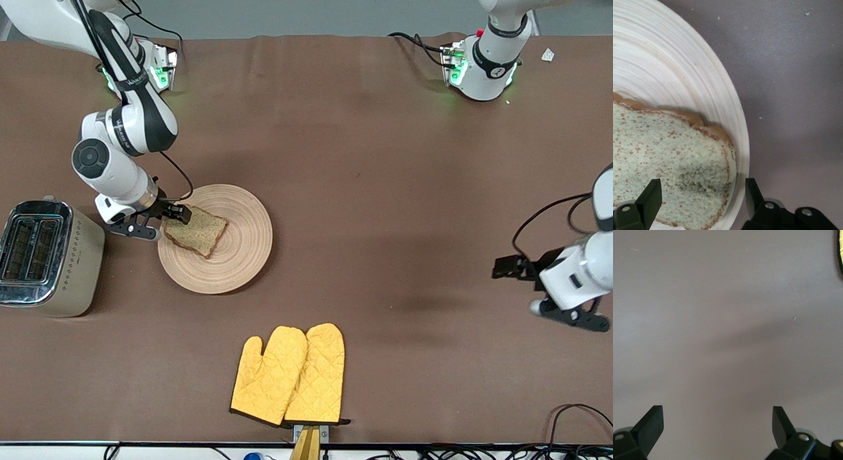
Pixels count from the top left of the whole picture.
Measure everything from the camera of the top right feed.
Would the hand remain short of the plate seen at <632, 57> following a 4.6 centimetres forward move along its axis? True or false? false
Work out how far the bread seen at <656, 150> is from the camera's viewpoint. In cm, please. Roughly 17.0 centimetres from the viewpoint.
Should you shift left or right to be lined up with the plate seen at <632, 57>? I'd say left.
